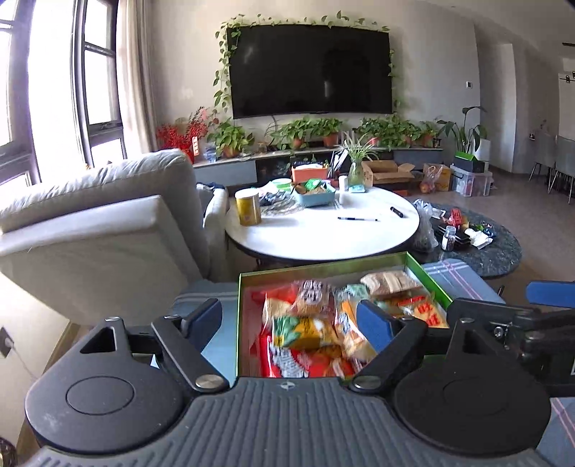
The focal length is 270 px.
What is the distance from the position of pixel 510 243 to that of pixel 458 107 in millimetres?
2554

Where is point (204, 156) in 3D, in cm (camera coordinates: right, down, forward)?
(-75.7, -77.2, 229.0)

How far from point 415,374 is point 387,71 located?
9.665ft

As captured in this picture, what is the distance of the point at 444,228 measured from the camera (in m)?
0.96

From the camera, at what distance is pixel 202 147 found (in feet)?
7.36

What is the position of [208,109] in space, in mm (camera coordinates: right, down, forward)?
(-711, -1194, 2161)

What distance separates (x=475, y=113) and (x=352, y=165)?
2631mm

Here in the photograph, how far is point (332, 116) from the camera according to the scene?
2.38m

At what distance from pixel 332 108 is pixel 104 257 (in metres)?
2.43

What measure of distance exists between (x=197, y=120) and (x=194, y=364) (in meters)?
2.46

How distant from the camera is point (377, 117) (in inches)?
96.14

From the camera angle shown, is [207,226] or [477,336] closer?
[477,336]

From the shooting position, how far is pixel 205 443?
0.130 ft

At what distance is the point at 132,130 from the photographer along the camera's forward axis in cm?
181.3

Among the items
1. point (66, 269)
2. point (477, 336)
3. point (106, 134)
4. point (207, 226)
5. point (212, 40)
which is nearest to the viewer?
point (477, 336)

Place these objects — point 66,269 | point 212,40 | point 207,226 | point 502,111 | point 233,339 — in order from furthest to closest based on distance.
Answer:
point 502,111 > point 212,40 > point 207,226 > point 66,269 > point 233,339

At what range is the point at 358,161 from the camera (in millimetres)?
1224

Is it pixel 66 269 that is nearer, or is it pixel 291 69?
pixel 66 269

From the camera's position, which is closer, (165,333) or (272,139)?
(165,333)

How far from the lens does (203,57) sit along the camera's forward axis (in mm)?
1966

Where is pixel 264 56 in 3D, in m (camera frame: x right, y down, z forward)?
(-0.207, -1.648, 2.001)

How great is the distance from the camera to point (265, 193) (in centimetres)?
118.0

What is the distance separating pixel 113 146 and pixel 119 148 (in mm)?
124
